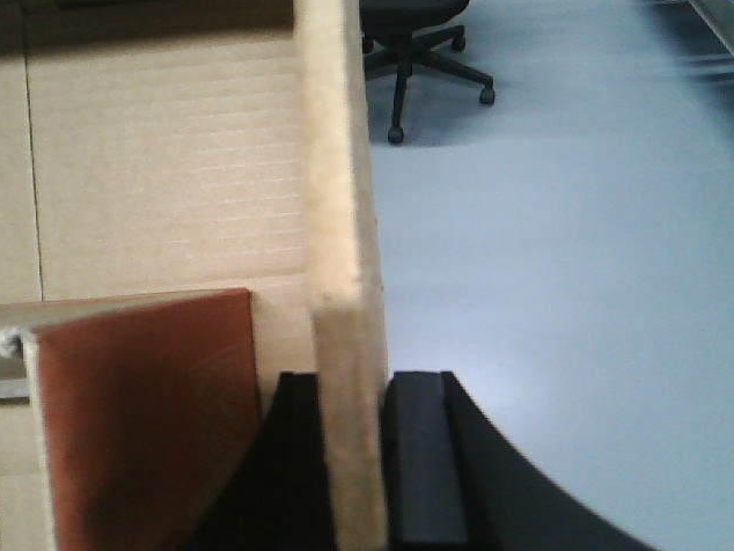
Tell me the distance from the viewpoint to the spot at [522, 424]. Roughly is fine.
109 centimeters
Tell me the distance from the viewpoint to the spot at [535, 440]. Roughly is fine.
108 centimeters
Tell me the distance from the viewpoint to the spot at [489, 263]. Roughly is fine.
121 centimeters
